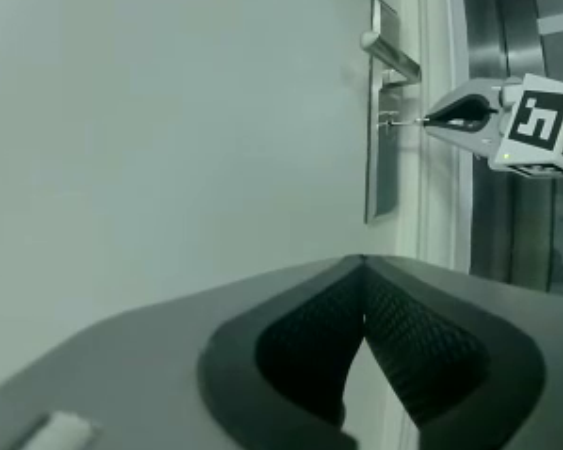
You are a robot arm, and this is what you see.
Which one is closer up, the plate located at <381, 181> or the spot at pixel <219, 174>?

The spot at pixel <219, 174> is closest.

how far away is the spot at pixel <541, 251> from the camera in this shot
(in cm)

Roughly 54.4 cm from the viewpoint.

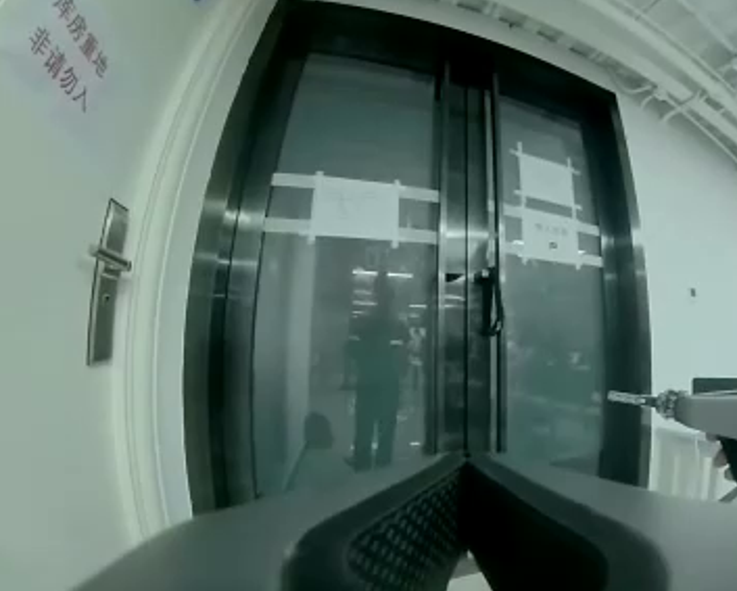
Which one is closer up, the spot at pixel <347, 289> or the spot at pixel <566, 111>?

The spot at pixel <347, 289> is closest.

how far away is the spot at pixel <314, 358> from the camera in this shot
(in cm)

Roughly 108.5 cm from the viewpoint.

